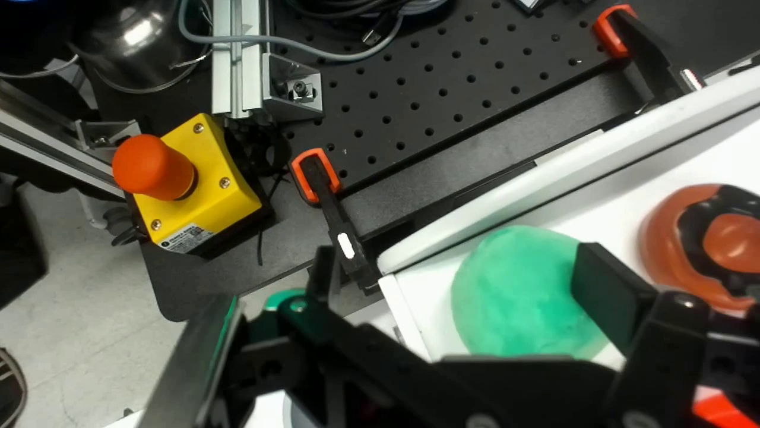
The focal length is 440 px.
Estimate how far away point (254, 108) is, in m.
0.324
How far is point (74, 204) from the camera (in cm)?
120.3
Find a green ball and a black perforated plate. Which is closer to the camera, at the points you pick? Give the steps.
Green ball: pixel (521, 317), depth ≈ 16.6 cm
Black perforated plate: pixel (463, 72), depth ≈ 35.6 cm
Compare the depths: 16.6 < 35.6
Closer to the camera: green ball
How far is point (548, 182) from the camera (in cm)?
18.3
